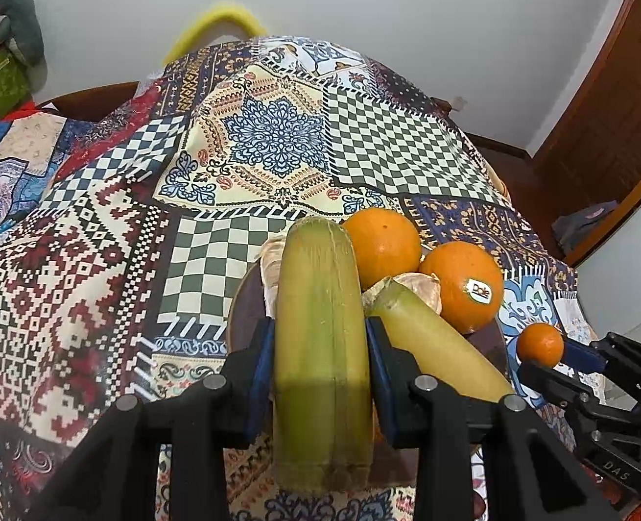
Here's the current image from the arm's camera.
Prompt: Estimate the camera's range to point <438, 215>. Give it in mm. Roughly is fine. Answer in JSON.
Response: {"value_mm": 305}

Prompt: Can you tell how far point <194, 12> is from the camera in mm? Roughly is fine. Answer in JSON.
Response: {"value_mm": 793}

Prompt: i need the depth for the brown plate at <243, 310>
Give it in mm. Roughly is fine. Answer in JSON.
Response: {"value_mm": 175}

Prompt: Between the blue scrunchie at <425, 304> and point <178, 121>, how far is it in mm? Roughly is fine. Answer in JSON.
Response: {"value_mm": null}

